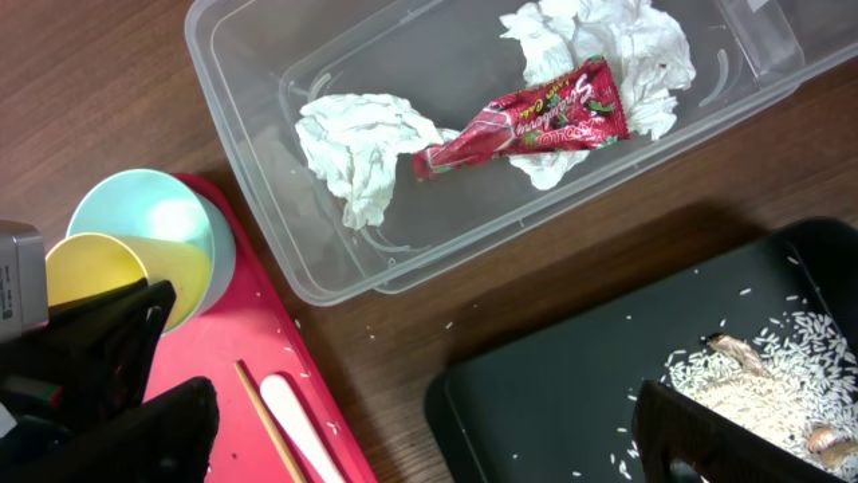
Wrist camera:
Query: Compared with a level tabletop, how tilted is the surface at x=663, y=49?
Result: about 9°
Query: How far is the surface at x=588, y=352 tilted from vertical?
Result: about 90°
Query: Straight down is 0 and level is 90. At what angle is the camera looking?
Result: about 9°
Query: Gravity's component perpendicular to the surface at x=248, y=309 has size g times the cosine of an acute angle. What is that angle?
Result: about 2°
